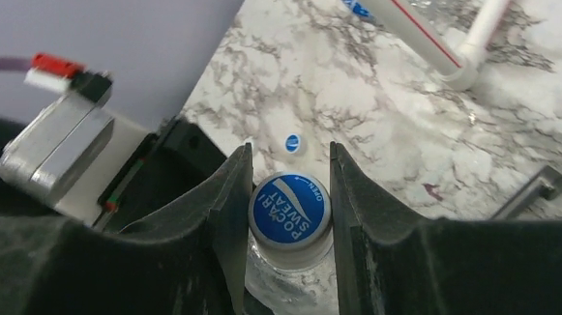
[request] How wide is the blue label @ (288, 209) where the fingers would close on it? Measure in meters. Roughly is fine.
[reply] 0.02 metres.
